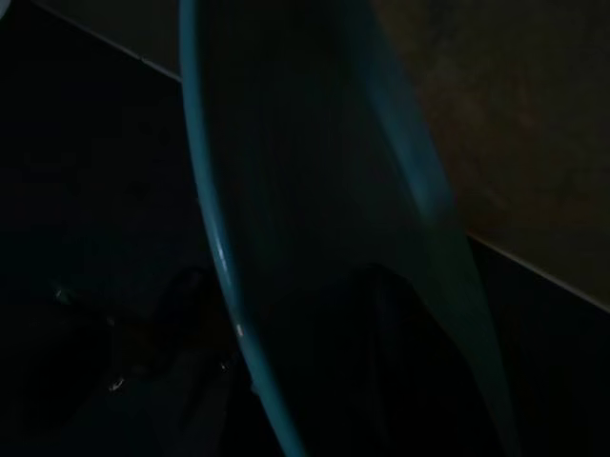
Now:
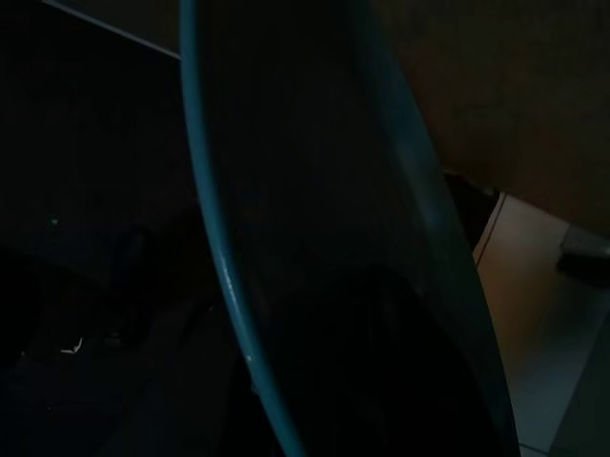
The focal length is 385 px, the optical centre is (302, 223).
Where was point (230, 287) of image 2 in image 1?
on the gripper
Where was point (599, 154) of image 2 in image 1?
out of view
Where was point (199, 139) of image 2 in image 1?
on the gripper
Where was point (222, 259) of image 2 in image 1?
on the gripper
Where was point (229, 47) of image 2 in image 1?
on the gripper
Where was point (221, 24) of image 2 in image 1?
on the gripper
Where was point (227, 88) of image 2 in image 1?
on the gripper
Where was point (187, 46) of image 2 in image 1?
on the gripper
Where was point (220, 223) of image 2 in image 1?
on the gripper
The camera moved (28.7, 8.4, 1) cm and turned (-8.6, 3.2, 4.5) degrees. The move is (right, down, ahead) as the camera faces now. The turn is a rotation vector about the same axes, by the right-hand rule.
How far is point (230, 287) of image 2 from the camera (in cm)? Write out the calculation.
In image 1: it moves with the camera, so can't triangulate
Depth ≈ 6.3 cm
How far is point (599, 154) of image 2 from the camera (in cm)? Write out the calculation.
In image 1: out of view, so can't triangulate
Depth ≈ 33.2 cm
